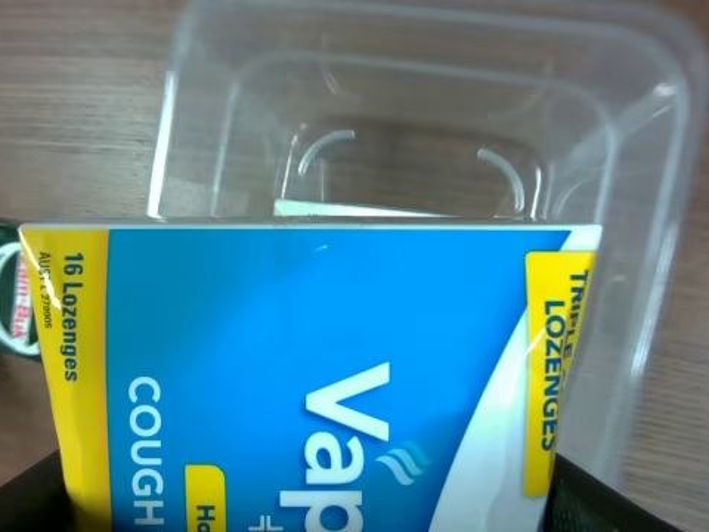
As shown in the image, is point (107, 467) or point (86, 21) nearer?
point (107, 467)

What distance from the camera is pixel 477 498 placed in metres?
0.070

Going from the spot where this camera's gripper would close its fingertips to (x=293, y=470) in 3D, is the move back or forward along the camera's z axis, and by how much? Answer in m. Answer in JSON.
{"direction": "back", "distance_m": 0.028}

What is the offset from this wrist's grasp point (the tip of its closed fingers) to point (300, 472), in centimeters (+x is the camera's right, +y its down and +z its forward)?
(0.0, -0.6, -2.8)

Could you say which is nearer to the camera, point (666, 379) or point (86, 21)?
point (666, 379)

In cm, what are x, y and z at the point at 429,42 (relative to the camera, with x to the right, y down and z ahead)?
(3.3, -10.0, 21.6)

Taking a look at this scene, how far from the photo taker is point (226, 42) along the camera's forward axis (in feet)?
0.748

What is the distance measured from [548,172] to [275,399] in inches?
7.23

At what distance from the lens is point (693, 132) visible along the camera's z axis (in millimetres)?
205

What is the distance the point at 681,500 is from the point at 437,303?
213mm

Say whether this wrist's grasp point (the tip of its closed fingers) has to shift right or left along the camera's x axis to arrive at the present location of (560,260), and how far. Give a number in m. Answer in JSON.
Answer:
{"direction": "right", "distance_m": 0.036}

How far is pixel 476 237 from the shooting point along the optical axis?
6.8cm

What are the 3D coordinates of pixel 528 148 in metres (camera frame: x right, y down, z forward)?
(0.075, -0.051, 0.213)

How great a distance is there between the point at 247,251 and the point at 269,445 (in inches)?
1.07

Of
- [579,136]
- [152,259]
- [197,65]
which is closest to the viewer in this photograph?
[152,259]

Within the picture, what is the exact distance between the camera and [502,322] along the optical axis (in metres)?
0.068

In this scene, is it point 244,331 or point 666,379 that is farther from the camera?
point 666,379

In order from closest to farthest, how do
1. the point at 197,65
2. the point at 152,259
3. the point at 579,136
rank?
the point at 152,259
the point at 579,136
the point at 197,65

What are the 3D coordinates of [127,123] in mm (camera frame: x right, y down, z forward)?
(-117, -73, 237)

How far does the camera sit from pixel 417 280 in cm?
6.8

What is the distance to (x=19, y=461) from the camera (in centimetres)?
25.6

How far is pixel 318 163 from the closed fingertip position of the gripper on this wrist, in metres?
0.155

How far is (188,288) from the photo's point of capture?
0.212 feet

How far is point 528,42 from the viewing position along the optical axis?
0.210 m

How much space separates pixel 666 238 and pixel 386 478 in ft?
0.629

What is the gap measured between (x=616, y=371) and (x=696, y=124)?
10.6 cm
